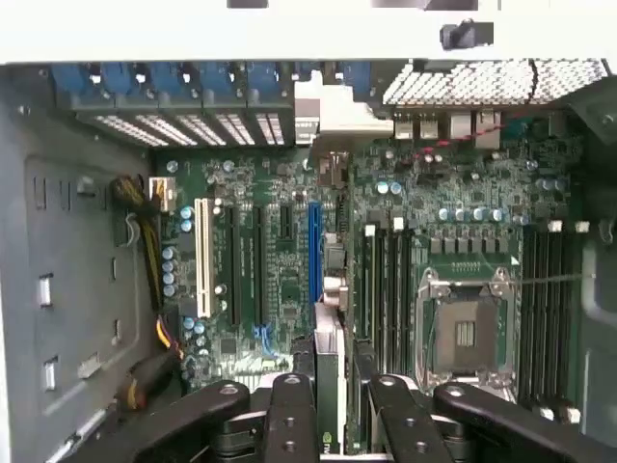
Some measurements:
Need the closer of pixel (25,340) and the motherboard located at (280,193) to the camera. Pixel (25,340)
Guess how far pixel (505,220) is from the lens. 288 mm
What depth does the camera see pixel (195,106) at? 176 mm
Give me the range from the camera to pixel (509,353). 293 mm
